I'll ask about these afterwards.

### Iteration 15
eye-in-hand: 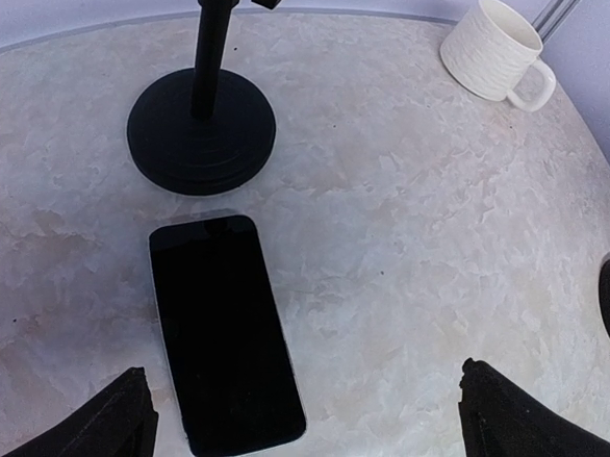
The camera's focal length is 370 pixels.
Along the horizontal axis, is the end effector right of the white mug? no
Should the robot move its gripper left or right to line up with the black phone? left
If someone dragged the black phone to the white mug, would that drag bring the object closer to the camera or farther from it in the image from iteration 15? farther
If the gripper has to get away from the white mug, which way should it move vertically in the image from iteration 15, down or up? down

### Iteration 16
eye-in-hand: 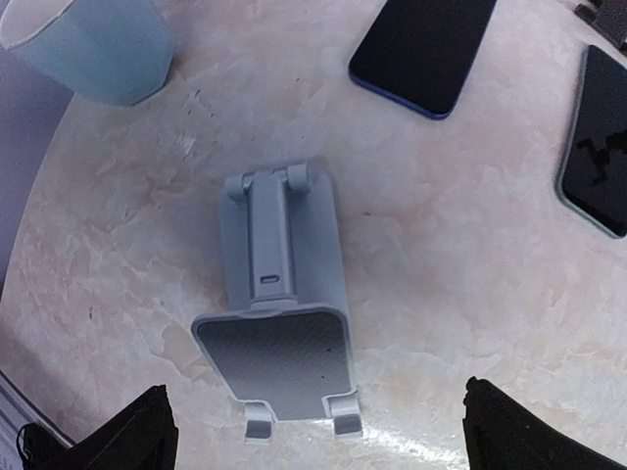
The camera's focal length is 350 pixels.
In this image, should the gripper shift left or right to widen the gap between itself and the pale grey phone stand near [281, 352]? right
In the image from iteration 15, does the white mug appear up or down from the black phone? up
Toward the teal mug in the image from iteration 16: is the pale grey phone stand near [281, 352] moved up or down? up
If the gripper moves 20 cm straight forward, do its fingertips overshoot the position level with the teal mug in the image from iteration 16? yes
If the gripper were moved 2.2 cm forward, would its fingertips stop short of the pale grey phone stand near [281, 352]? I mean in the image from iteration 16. yes
